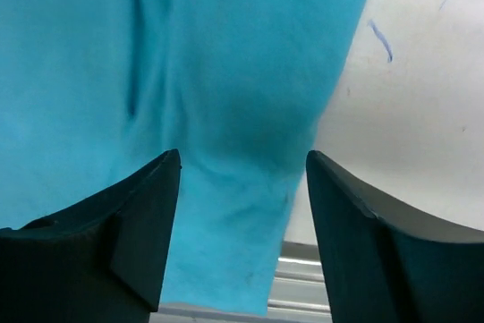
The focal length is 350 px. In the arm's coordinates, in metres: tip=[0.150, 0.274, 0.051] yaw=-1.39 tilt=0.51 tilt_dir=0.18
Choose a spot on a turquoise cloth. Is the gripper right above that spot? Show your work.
Turquoise cloth: at (128, 30)
Going straight down, the gripper lands at: (243, 121)
Offset right in the picture ≈ -0.055 m
Offset up in the picture ≈ 0.049 m
Picture right, in the arm's axes = (cos(yaw), sin(yaw)) = (cos(-1.39), sin(-1.39)) = (0.180, -0.984)
Picture up, in the arm's axes = (-sin(yaw), cos(yaw)) = (0.984, 0.180)
Move = offset right × picture right + offset up × picture up = -0.055 × (0.180, -0.984) + 0.049 × (0.984, 0.180) = (0.038, 0.063) m
Goal = tip + move = (0.150, 0.274) + (0.038, 0.063) = (0.188, 0.337) m
Distance to move = √(0.038² + 0.063²) = 0.074 m
Lined up (within 0.02 m)? 0.074 ≥ 0.02, so no
